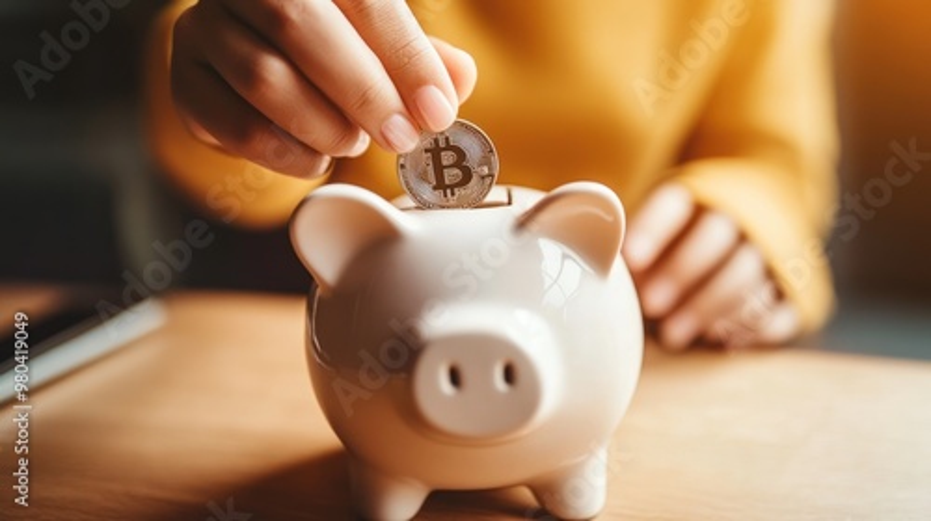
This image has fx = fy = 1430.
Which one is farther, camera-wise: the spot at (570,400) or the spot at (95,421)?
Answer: The spot at (95,421).
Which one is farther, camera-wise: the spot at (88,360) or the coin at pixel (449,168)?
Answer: The spot at (88,360).
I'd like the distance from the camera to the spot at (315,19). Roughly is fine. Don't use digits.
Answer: Four hundred sixty-eight millimetres.
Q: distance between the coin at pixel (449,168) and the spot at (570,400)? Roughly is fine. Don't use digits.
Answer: Ninety-four millimetres.
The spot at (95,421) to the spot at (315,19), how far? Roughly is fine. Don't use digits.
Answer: Two hundred thirty-three millimetres.
